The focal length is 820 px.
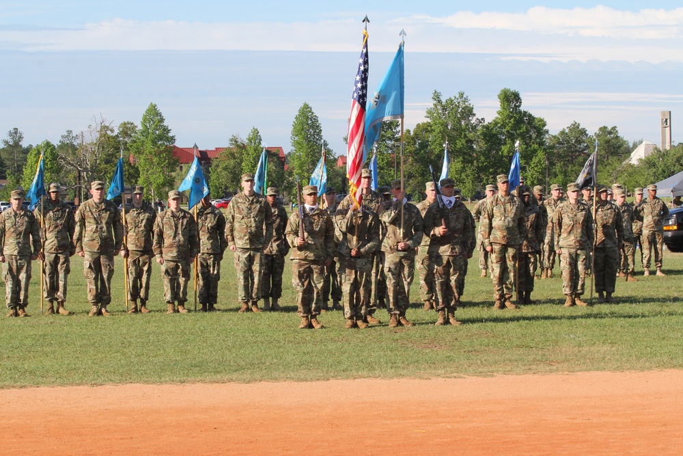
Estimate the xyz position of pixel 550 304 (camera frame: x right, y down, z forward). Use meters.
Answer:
(4.03, 1.48, 15.82)

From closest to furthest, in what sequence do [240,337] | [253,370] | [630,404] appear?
[630,404]
[253,370]
[240,337]

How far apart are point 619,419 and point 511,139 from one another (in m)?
69.5

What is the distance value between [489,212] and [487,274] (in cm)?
642

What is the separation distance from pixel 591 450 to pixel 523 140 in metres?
71.1

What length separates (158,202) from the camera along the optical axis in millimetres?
71625

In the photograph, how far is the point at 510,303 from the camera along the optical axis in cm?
1552

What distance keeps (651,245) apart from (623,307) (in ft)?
26.8

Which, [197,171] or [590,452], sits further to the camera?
[197,171]

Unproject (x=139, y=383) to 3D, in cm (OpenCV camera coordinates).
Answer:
(-240, 185, 976)

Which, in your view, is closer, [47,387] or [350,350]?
[47,387]

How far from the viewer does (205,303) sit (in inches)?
613

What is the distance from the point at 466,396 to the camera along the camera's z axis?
9.00 meters

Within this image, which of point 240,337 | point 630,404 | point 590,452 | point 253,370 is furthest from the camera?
point 240,337

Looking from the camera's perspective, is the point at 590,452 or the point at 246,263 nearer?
the point at 590,452

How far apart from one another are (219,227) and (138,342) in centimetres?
399

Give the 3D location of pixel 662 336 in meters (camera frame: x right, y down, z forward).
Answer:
(4.83, 1.62, 12.34)

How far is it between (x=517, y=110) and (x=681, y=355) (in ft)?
220

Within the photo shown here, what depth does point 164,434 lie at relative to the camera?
25.4 feet

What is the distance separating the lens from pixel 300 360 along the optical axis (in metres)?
10.8

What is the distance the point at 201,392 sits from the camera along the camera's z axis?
30.5ft

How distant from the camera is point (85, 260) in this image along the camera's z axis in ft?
49.7

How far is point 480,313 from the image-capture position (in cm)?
1473
